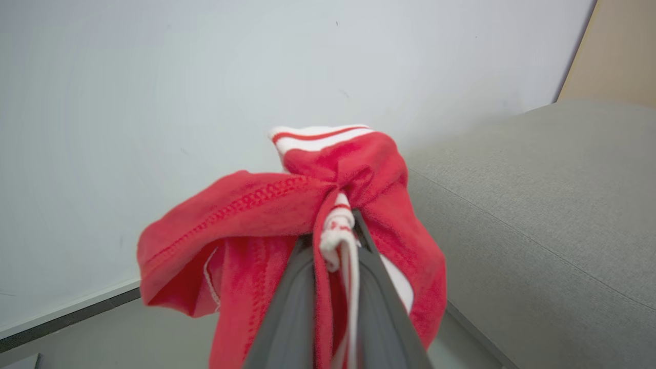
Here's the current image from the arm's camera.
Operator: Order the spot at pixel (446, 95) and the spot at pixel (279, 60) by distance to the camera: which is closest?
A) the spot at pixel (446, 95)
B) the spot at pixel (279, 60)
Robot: B
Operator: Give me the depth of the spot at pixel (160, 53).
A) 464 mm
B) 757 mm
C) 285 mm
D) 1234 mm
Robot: A
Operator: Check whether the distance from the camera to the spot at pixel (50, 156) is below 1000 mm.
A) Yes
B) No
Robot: A
